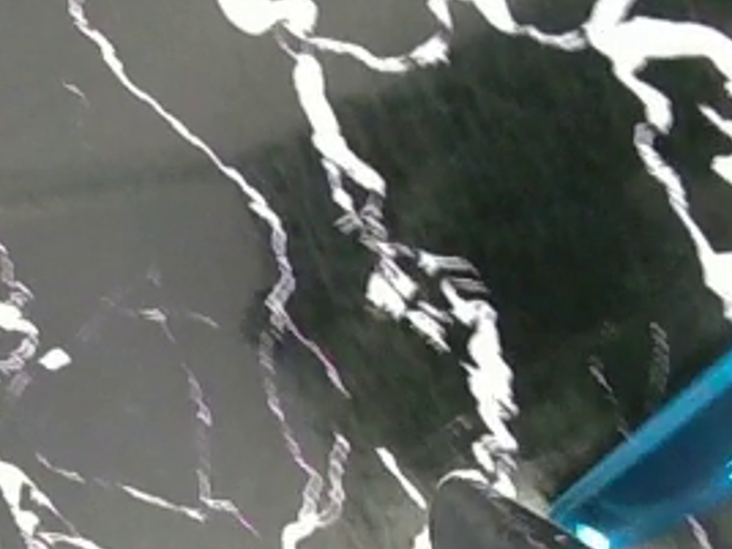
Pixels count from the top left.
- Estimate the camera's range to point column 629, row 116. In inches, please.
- 7.0 in
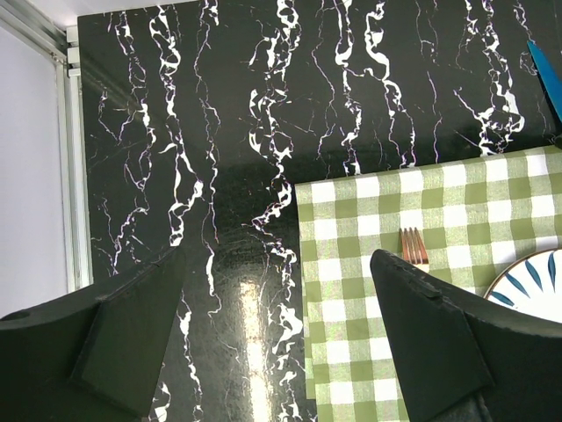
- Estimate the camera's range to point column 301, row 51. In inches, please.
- 16.7 in
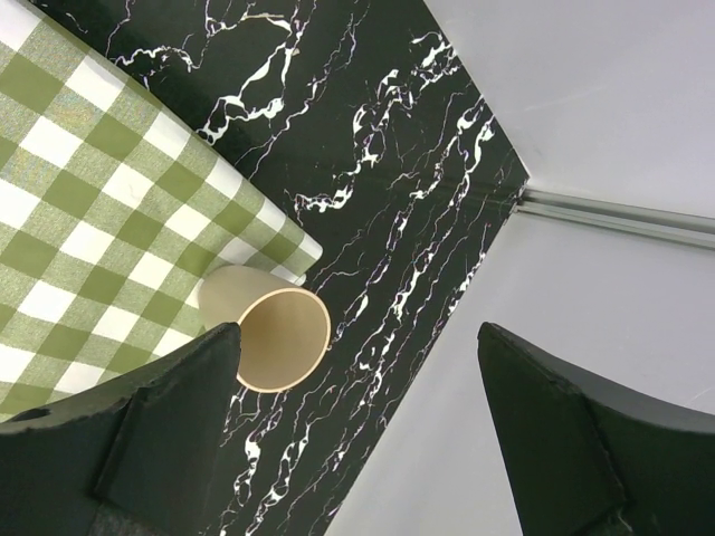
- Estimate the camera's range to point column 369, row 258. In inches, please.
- 18.7 in
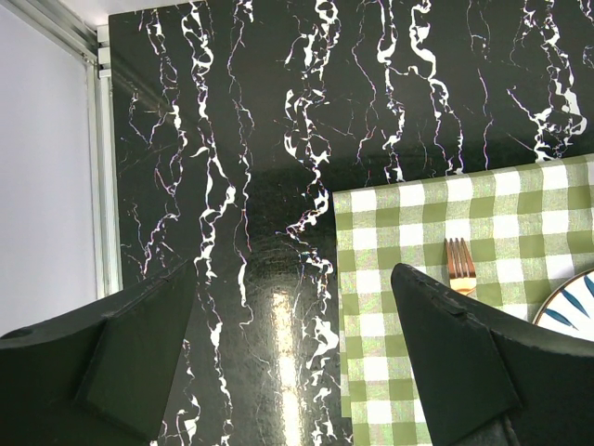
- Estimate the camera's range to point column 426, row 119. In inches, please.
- 16.0 in
